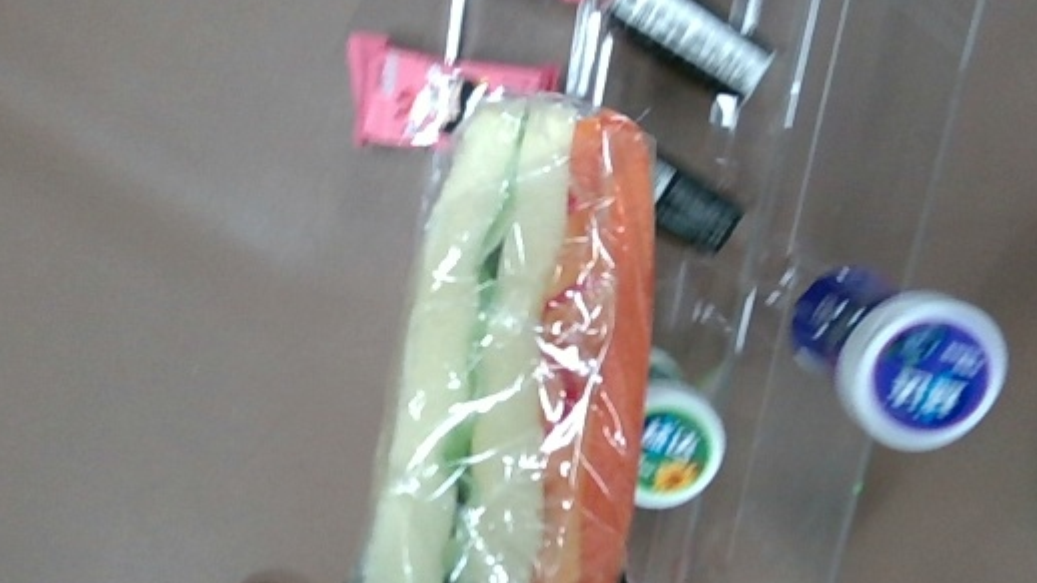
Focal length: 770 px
Operator: What is the true length of the blue tub, not its size in pixels, in inches? Round it.
Robot: 4
Operator: If you measured from the camera, would the sandwich or the black boxes be closer?
Robot: sandwich
Operator: how wide the blue tub is, in inches? Round it.
Robot: 2
Operator: Give me the depth of the blue tub. In inches, please. Round it.
Robot: 11
